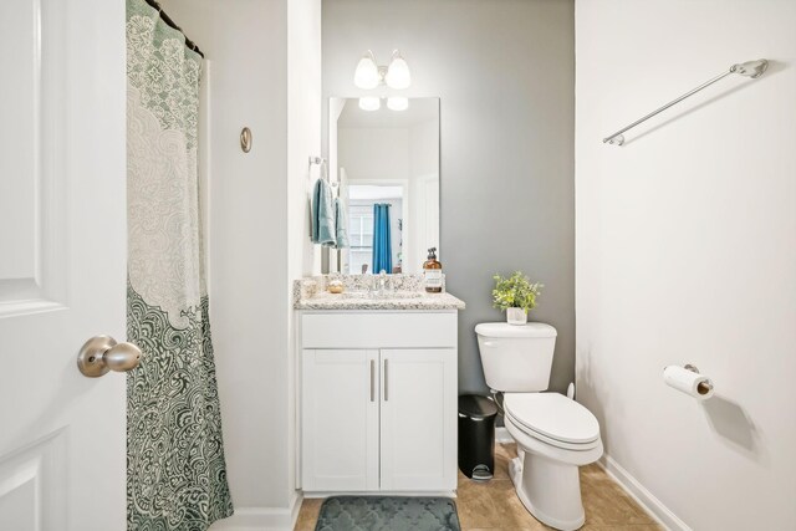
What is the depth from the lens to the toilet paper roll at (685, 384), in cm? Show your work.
Opposite edges: (664, 367), (714, 392)
Actual size across the view ≈ 18.7 cm
Apparent size = sqrt((714 - 664)^2 + (392 - 367)^2) = 56 px
Focal length ≈ 370 px
Distance = focal length * actual size / apparent size = 370 * 18.7 / 56 = 123.6 cm
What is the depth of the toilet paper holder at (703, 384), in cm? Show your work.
Opposite edges: (684, 365), (709, 392)
Actual size across the view ≈ 12.4 cm
Apparent size = sqrt((709 - 684)^2 + (392 - 365)^2) = 37 px
Distance = focal length * actual size / apparent size = 370 * 12.4 / 37 = 124.0 cm
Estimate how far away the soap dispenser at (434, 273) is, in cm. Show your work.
Opposite edges: (430, 247), (435, 293)
Actual size across the view ≈ 25.7 cm
Apparent size = sqrt((435 - 430)^2 + (293 - 247)^2) = 46 px
Distance = focal length * actual size / apparent size = 370 * 25.7 / 46 = 206.7 cm
